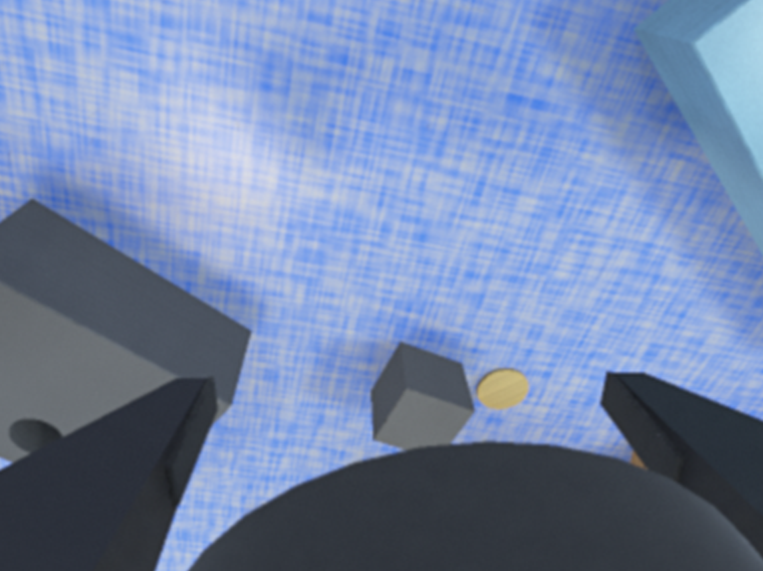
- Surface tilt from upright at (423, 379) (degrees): 0 degrees
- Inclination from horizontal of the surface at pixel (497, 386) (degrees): 1 degree
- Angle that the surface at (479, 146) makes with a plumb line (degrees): 90 degrees
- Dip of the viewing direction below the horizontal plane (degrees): 59 degrees
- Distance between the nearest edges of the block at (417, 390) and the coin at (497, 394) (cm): 1 centimeter
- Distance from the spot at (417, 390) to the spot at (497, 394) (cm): 5 centimeters
